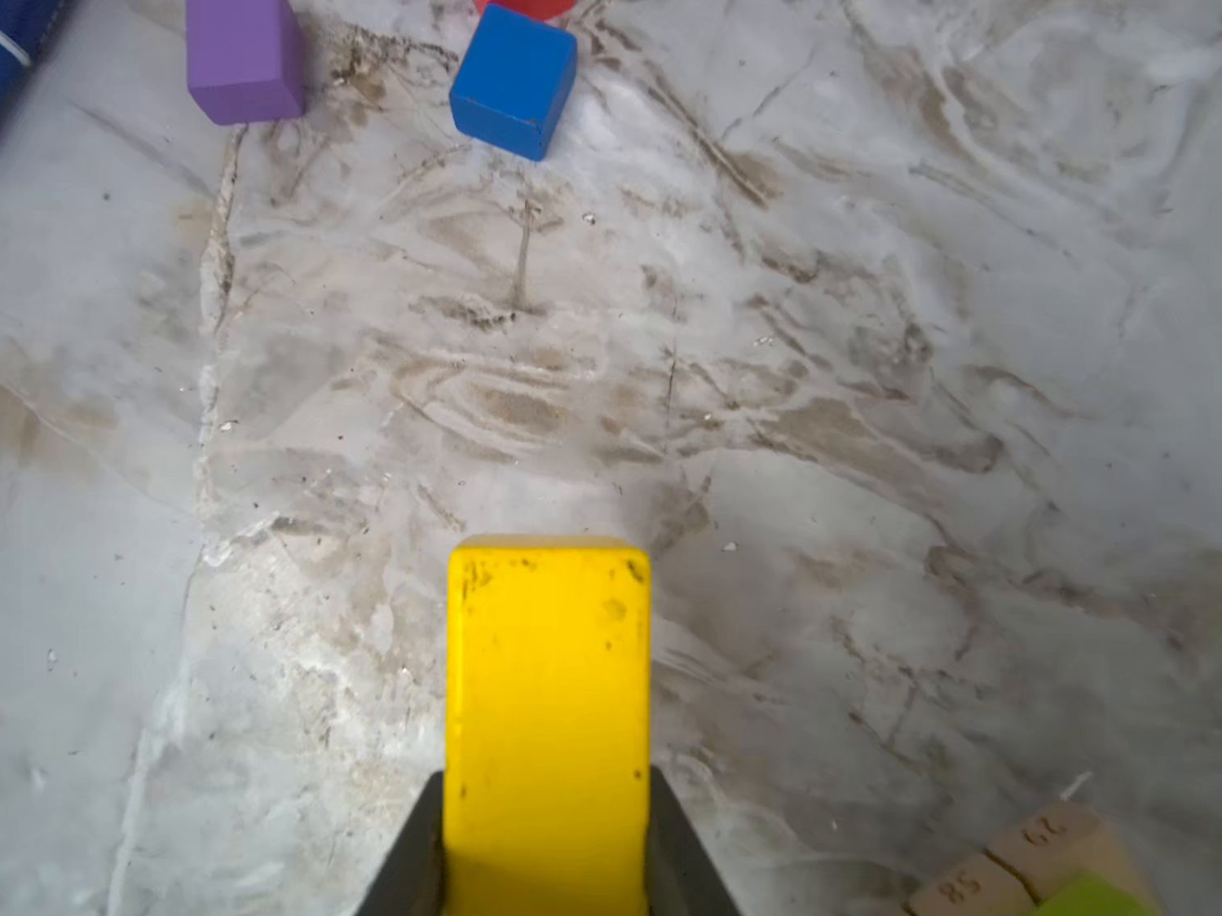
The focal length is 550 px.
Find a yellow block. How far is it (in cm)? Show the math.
Pixel: (549, 599)
Edges: (446, 757), (648, 758)
Size in the image = √((648 - 446)² + (758 - 757)²) = 202 px
Actual size ≈ 2.9 cm
Distance = focal length × actual size / size in the image = 550 × 2.9 / 202 = 7.9 cm
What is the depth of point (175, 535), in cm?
16.5
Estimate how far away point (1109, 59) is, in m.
0.173
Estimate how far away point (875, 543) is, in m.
0.160
